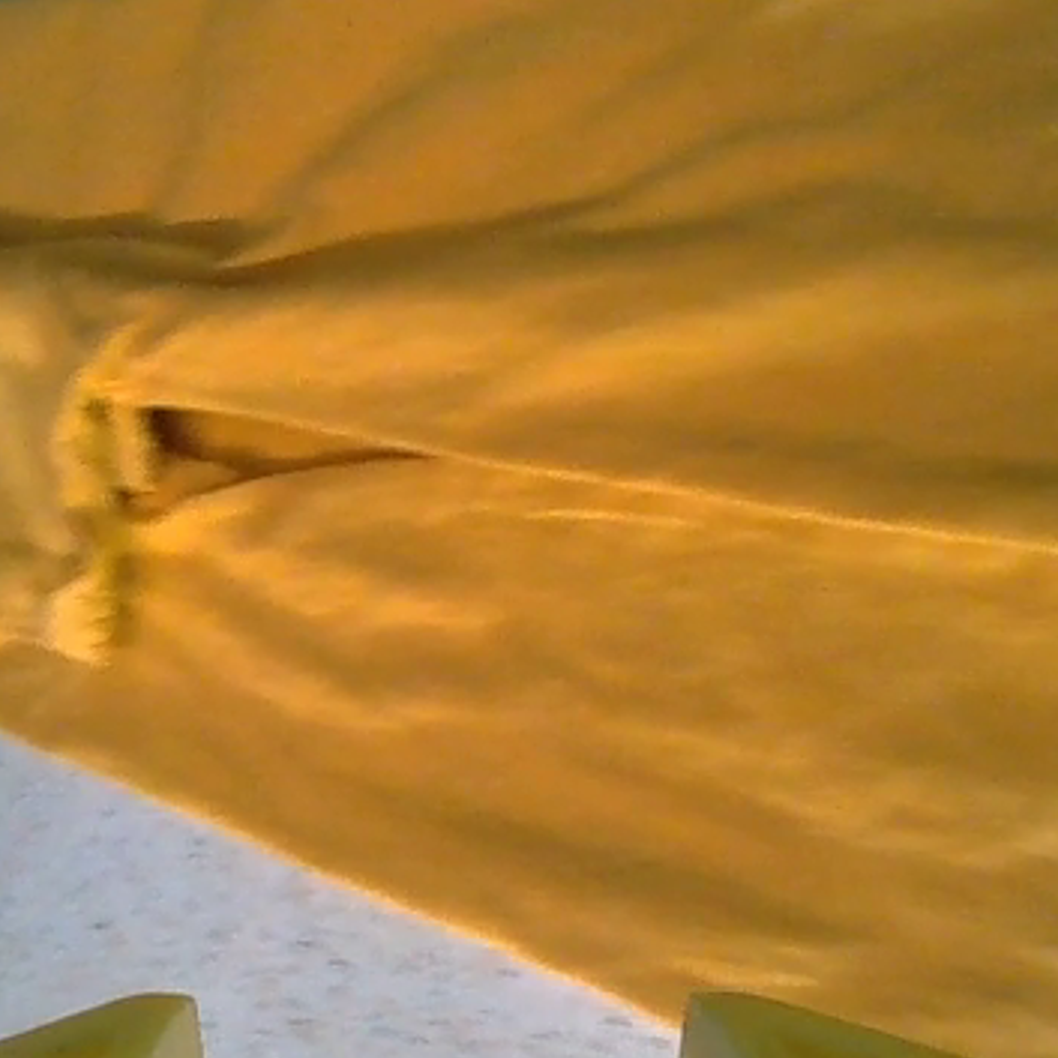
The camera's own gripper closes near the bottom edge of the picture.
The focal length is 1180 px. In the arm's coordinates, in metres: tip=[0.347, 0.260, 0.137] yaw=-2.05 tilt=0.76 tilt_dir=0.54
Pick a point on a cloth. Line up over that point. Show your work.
Cloth: at (660, 421)
Where the gripper would land: (912, 771)
Offset right in the picture ≈ -0.043 m
Offset up in the picture ≈ 0.057 m
Picture right, in the arm's axes = (cos(yaw), sin(yaw)) = (cos(-2.05), sin(-2.05)) = (-0.461, -0.887)
Picture up, in the arm's axes = (-sin(yaw), cos(yaw)) = (0.887, -0.461)
Move = offset right × picture right + offset up × picture up = -0.043 × (-0.461, -0.887) + 0.057 × (0.887, -0.461) = (0.070, 0.012) m
New position = tip + move = (0.347, 0.260) + (0.070, 0.012) = (0.417, 0.272) m
Length of the move = √(0.070² + 0.012²) = 0.071 m
Lined up before moving (within 0.02 m)? 0.071 ≥ 0.02, so no
